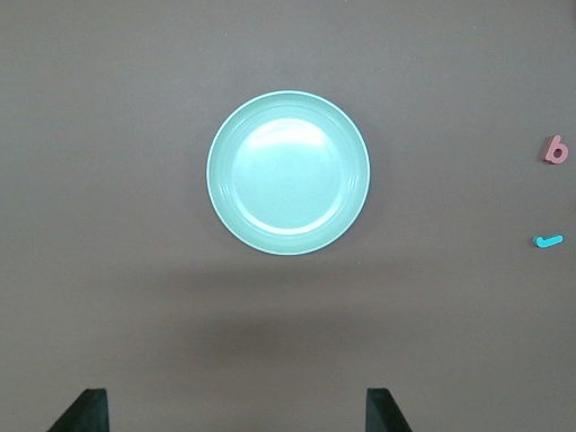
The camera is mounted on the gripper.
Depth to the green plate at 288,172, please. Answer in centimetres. I'd say 55.3 centimetres.
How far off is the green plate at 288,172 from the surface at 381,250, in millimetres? It comes to 158 millimetres.
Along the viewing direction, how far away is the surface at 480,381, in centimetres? Estimated at 59.4 centimetres.
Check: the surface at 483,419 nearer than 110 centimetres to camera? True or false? True
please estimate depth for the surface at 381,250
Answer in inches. 22.5 inches or so.
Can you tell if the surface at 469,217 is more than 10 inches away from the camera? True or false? True
